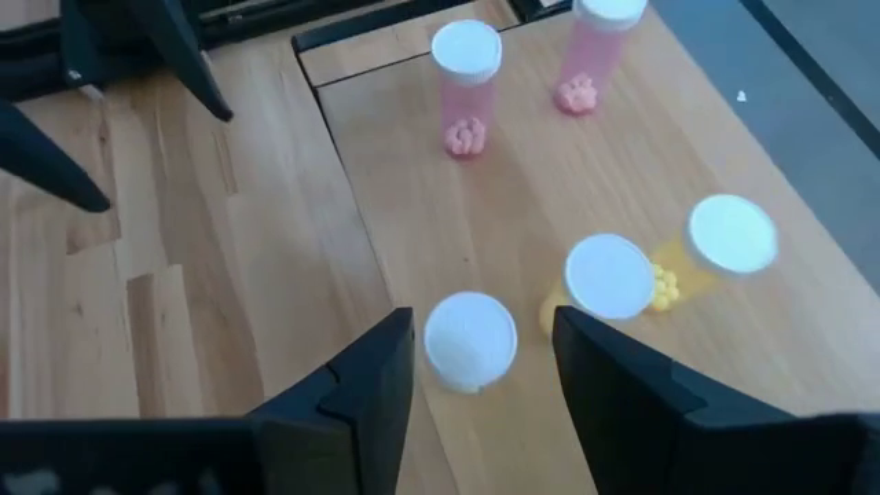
How far must the end effector move forward until its tips are level with the white-capped yellow bottle at pixel (725,248)?
Still 1.0 inches.
Which way is the white-capped yellow bottle at pixel (725,248) from the fingertips, left or right, and how far?
Something like 2.7 inches right.
Please tell me how far I should go up or down in the tool frame to center on the pink medicine bottle at pixel (465,43).
Move 2.7 inches up.
What's the remaining forward stroke to the pink medicine bottle at pixel (465,43)?
Still 3.4 inches.
Compute the lateral displacement of the pink medicine bottle at pixel (465,43) from the center of the fingertips.
About 0.2 inches left, I think.
